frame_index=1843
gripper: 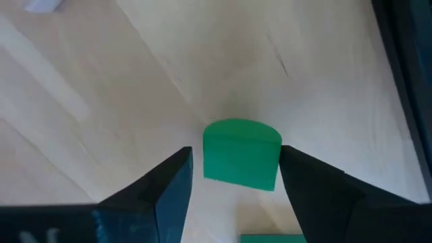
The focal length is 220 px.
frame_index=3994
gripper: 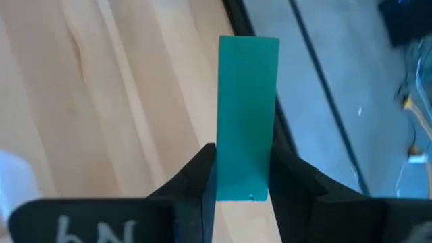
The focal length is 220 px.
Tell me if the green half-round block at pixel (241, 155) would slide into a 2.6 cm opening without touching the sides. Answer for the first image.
Nope
